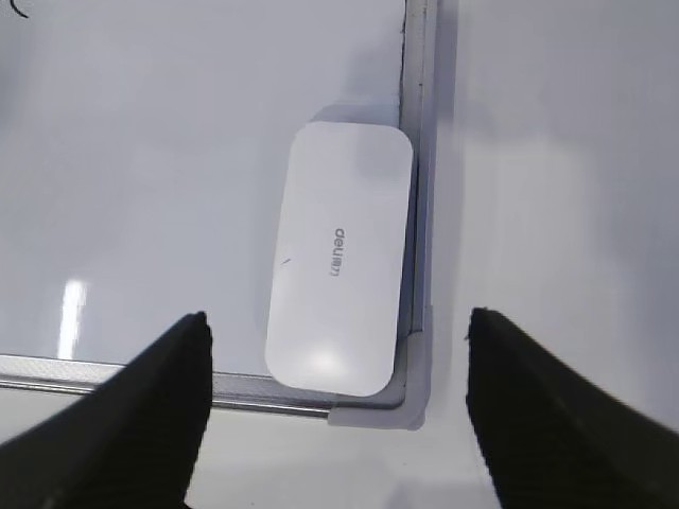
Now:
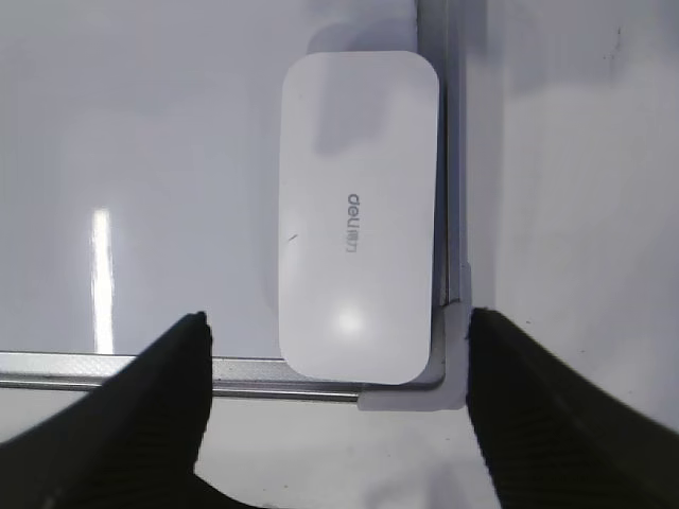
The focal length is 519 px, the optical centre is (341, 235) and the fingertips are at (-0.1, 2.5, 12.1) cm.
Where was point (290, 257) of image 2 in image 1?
[282, 278]
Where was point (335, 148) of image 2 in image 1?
[327, 192]
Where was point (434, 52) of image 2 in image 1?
[411, 131]
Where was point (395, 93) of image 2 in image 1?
[378, 155]
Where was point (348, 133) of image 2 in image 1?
[339, 181]
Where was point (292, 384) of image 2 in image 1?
[269, 399]
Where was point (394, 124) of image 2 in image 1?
[376, 178]
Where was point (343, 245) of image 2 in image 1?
[328, 270]
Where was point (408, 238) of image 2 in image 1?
[382, 268]
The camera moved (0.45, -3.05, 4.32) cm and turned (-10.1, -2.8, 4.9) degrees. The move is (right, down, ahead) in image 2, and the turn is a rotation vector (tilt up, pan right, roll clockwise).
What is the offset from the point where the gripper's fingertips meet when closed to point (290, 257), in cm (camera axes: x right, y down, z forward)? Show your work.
Match in image 1: (282, 278)
Lens distortion: small
Corrected for the turn = (282, 278) rotated by (10.1, 2.8, -4.9) degrees = (308, 190)
Disparity in y = 190 - 257 = -67 px
Pixels from centre = 190 - 235 = -45 px
Depth = (focal length × move down - pixels from centre × move ahead) / disparity = (519 × (-3.05) - (-45) × 4.32) / (-67) = (-1582.95 - (-194.4)) / (-67) = -1388.55 / (-67) = 20.7 cm
Right of the camera = (x - centre x) × depth / focal length = (290 - 341) × 20.7 / 519 = -2.0 cm
Down from the camera = (y - centre y) × depth / focal length = (257 - 235) × 20.7 / 519 = 0.9 cm
Offset = (right, down, depth) - fingertips = (-2.0, 0.9, 20.7) - (-0.1, 2.5, 12.1) = (-1.9, -1.6, 8.6) cm
Between the fingers? no
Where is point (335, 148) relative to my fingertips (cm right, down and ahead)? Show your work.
Match in image 1: (327, 192)
Lens distortion: small
Corrected for the turn = (327, 192) rotated by (10.1, 2.8, -4.9) degrees = (345, 98)
Disparity in y = 98 - 148 = -50 px
Pixels from centre = 98 - 235 = -137 px
Depth = (focal length × move down - pixels from centre × move ahead) / disparity = (519 × (-3.05) - (-137) × 4.32) / (-50) = (-1582.95 - (-591.84)) / (-50) = -991.11 / (-50) = 19.8 cm
Right of the camera = (x - centre x) × depth / focal length = (335 - 341) × 19.8 / 519 = -0.2 cm
Down from the camera = (y - centre y) × depth / focal length = (148 - 235) × 19.8 / 519 = -3.3 cm
Offset = (right, down, depth) - fingertips = (-0.2, -3.3, 19.8) - (-0.1, 2.5, 12.1) = (-0.1, -5.8, 7.7) cm
Between the fingers? no
